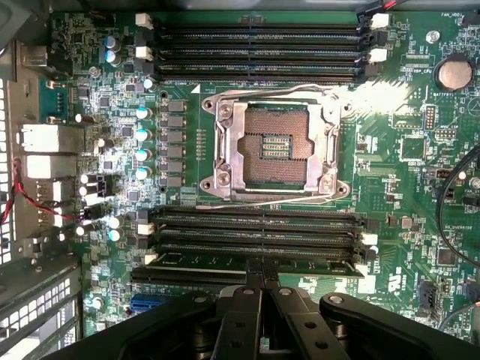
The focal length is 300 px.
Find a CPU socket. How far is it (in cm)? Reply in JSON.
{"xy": [277, 135], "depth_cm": 20.1}
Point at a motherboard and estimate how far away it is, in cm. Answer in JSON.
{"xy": [292, 139], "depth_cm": 20.0}
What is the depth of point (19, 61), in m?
0.183
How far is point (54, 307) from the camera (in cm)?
19.4
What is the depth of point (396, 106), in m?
0.195
